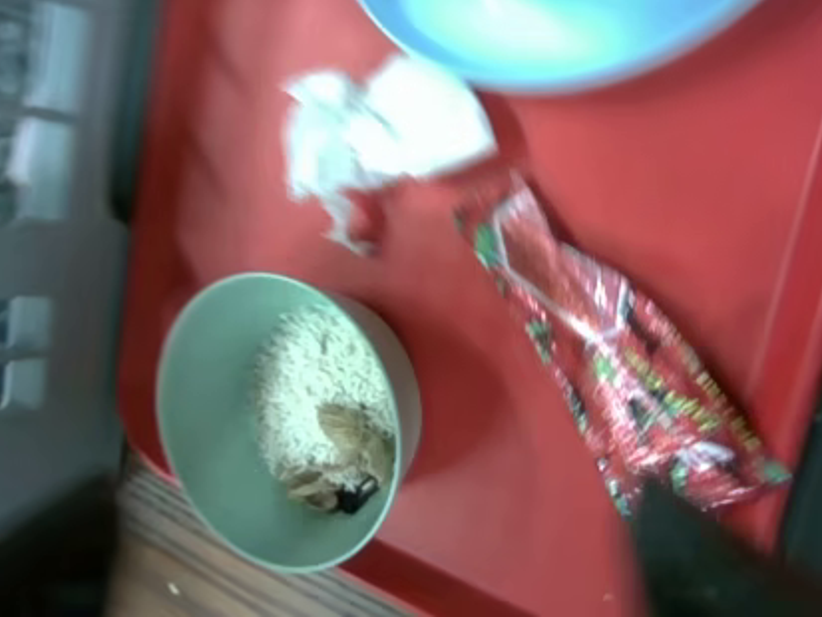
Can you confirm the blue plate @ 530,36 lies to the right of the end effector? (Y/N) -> Y
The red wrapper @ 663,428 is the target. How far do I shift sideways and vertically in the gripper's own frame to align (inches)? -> Move the gripper 3.9 in to the right and 2.9 in down.
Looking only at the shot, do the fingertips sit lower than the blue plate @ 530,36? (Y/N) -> Y.
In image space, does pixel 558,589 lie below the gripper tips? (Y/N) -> Y.
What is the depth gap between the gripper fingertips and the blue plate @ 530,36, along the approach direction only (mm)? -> It's 182 mm.
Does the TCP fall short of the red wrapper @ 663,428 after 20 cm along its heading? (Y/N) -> N
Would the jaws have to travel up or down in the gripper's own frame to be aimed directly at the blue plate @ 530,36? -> In the gripper frame, pointing straight at the blue plate @ 530,36 requires the gripper to move up.
